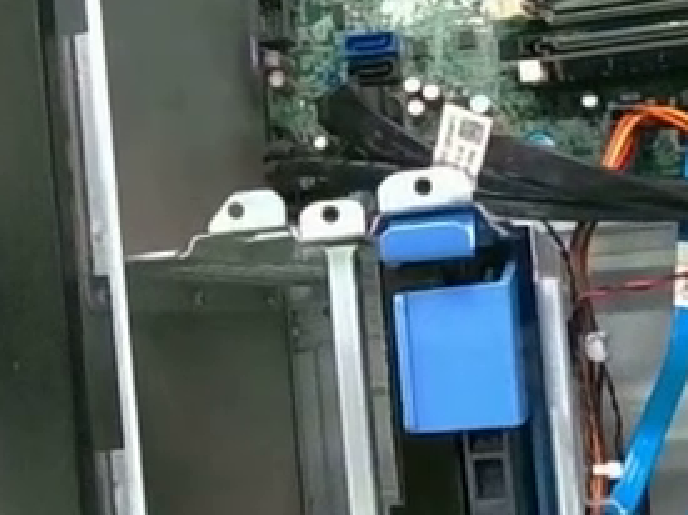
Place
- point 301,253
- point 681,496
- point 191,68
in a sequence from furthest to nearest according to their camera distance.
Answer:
point 681,496
point 191,68
point 301,253

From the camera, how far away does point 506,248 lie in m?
0.19

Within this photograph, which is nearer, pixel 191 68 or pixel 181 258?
pixel 181 258

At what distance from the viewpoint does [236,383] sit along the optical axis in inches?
11.64

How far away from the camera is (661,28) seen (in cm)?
30.1

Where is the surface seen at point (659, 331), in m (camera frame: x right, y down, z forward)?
(0.105, 0.025, 0.321)

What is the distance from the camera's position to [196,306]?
0.28 m

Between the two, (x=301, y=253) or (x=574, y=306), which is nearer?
(x=301, y=253)

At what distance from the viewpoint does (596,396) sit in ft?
0.83

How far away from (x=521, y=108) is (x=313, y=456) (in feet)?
0.45

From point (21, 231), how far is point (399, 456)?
0.261ft

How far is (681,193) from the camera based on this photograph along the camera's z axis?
0.820 feet

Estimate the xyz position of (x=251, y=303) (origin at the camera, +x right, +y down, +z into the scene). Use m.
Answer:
(-0.028, 0.015, 0.318)

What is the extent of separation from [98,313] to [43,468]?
29 millimetres

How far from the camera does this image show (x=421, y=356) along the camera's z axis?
0.18 m

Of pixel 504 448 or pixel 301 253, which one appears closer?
pixel 504 448

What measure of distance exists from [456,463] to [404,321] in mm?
29

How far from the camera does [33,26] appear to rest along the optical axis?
188mm

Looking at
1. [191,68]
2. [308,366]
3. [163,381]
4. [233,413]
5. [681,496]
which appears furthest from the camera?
[308,366]

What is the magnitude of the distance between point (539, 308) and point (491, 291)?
0.01 meters

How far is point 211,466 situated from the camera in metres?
0.27

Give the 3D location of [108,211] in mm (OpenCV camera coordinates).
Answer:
(-42, -8, 190)

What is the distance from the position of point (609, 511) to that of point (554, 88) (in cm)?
14.0
